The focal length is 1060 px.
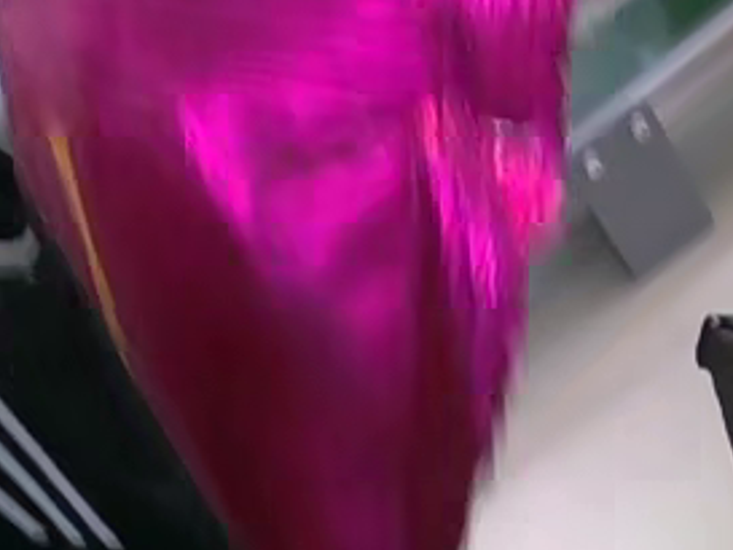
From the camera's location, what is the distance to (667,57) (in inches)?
17.18

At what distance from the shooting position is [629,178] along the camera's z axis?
1.435 feet

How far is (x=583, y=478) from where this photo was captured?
15.23 inches

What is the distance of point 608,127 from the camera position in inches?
16.94
